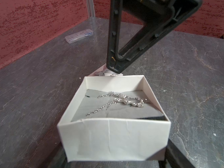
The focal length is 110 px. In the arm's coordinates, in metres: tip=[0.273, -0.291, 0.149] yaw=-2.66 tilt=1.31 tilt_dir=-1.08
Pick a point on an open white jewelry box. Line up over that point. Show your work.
Open white jewelry box: at (111, 139)
Going straight down, the gripper lands at: (114, 138)
Offset right in the image: about -0.001 m
Offset up in the image: about -0.011 m
Image right, in the arm's axes = (cos(yaw), sin(yaw)) = (cos(-2.66), sin(-2.66)) = (-0.886, -0.463)
Image up, in the arm's axes = (-sin(yaw), cos(yaw)) = (0.463, -0.886)
Move = offset right * image right + offset up * image up = -0.001 * (-0.886, -0.463) + (-0.011) * (0.463, -0.886) = (-0.004, 0.010) m
New position = tip + move = (0.273, -0.291) + (-0.004, 0.010) = (0.269, -0.281) m
Length of the move = sqrt((-0.004)^2 + 0.010^2) = 0.011 m
Lined up to begin with (within 0.02 m)? 0.011 < 0.02, so yes
